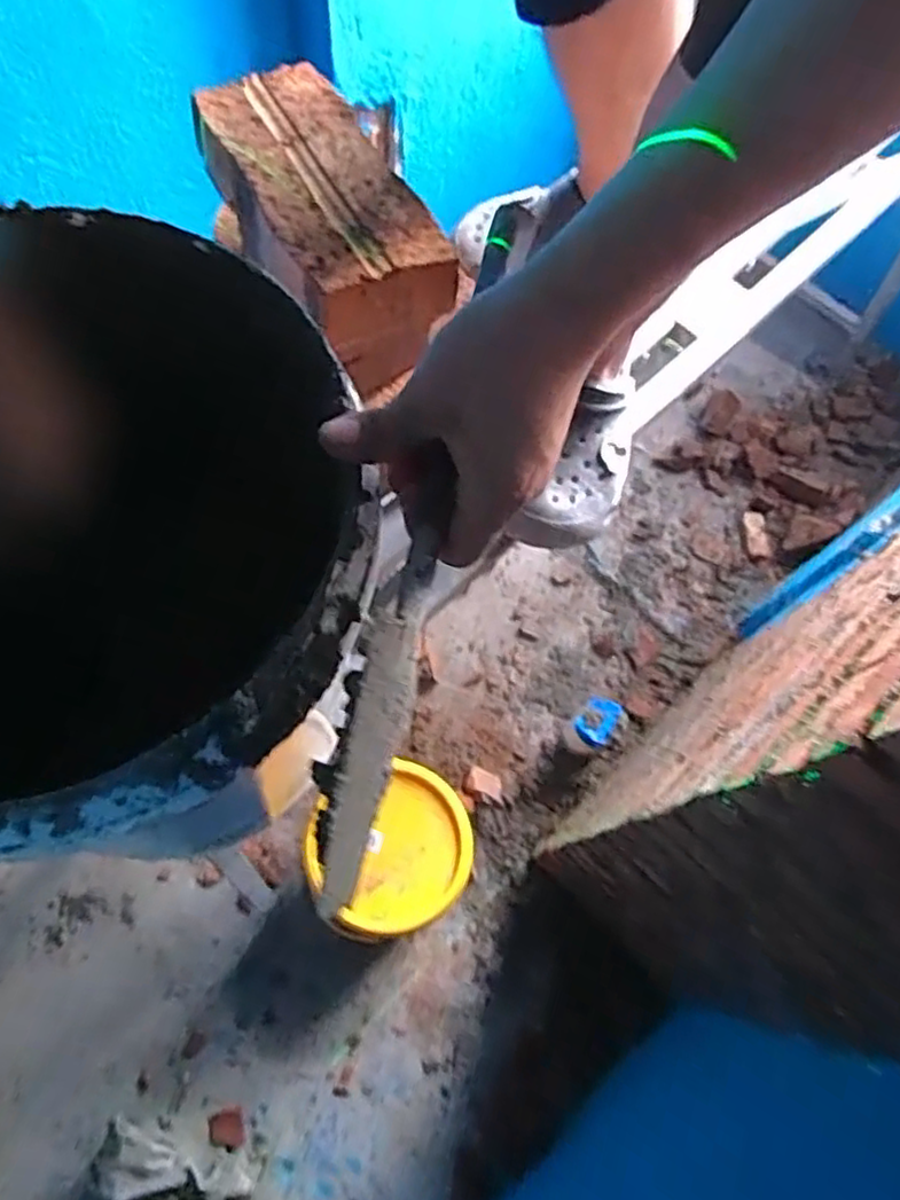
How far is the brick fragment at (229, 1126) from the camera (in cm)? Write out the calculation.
Opposite edges: (227, 1107), (227, 1150)
Actual size ≈ 6.6 cm
Size in pixels = 1150 - 1107 = 43 px
Focal length ≈ 760 px
Depth = focal length · actual size / size in pixels = 760 · 6.6 / 43 = 116.7 cm
